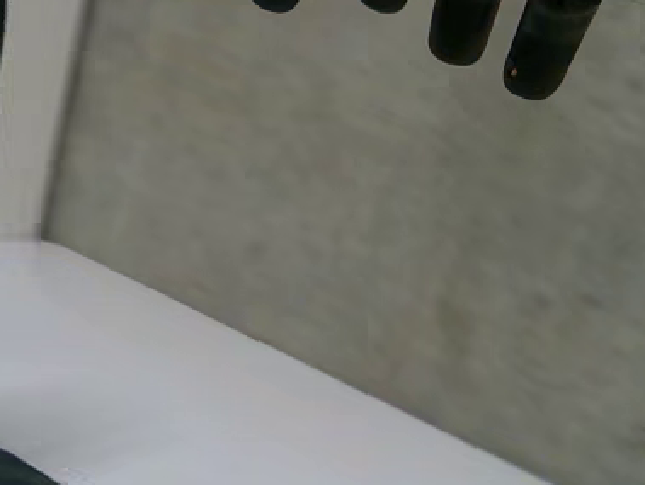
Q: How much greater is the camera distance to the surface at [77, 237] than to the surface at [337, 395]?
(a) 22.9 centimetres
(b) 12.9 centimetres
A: a
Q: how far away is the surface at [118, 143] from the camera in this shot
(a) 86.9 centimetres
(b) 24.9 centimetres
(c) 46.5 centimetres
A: a
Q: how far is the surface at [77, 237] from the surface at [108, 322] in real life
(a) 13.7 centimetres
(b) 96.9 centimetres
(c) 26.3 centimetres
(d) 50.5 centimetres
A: c
